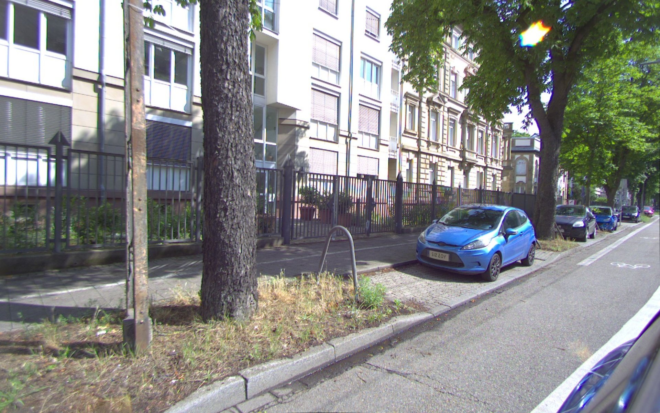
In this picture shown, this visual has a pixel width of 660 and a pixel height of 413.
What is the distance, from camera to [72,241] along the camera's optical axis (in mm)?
7431

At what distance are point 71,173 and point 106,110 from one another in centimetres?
225

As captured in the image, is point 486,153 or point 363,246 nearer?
point 363,246

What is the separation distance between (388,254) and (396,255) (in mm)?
248

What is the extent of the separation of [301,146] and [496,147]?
26.3m

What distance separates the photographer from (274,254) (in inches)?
304

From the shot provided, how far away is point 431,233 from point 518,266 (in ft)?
8.74

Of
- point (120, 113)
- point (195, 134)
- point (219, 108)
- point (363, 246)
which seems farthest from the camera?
point (195, 134)

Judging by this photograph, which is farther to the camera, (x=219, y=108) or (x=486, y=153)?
(x=486, y=153)

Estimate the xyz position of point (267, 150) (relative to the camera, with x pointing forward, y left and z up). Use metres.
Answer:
(18.55, 3.14, 2.70)

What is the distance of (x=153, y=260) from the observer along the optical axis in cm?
675

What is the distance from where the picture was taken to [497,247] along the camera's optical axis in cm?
673

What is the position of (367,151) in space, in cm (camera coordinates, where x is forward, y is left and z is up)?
(2076, -259, 299)

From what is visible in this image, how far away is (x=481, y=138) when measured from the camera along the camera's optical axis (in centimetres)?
3311

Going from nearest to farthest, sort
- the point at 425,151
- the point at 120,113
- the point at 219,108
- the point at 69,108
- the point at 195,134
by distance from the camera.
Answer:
the point at 219,108 → the point at 69,108 → the point at 120,113 → the point at 195,134 → the point at 425,151

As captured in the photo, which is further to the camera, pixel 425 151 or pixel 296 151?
pixel 425 151

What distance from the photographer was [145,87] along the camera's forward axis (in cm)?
281

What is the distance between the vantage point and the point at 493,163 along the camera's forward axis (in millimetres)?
33890

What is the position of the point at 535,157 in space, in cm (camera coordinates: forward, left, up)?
(4421, -2723, 567)

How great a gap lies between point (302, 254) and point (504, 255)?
4345mm

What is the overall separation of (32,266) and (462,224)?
807 cm

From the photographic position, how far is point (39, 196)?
5734 mm

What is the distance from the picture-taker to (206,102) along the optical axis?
346 cm
